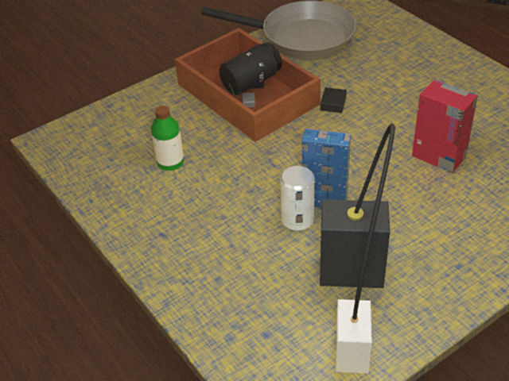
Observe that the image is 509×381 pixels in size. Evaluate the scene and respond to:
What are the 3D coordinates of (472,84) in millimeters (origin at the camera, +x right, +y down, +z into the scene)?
(527, -256, 1867)

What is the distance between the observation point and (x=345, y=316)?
127.9cm

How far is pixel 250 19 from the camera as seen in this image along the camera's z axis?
202.8cm

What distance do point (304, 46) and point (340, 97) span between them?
10.11 inches

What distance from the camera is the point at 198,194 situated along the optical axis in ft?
5.366

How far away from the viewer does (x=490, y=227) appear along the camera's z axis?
153.2 centimetres

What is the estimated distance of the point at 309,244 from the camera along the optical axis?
59.85 inches

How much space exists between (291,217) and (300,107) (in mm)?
367

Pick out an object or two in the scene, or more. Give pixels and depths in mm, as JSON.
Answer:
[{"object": "can", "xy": [297, 198], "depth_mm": 1480}, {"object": "bottle", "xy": [166, 140], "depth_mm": 1633}]

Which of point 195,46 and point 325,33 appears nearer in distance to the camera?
point 325,33

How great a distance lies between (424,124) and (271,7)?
2212 millimetres

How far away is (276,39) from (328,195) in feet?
2.085

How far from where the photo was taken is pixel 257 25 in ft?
6.657

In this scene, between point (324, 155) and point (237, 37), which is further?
point (237, 37)

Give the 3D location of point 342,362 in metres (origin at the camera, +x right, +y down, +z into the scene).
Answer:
(0.146, 0.287, 1.288)

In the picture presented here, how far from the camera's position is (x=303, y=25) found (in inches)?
81.89

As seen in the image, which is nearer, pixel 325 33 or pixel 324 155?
pixel 324 155

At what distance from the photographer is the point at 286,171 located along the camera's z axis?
1495 mm
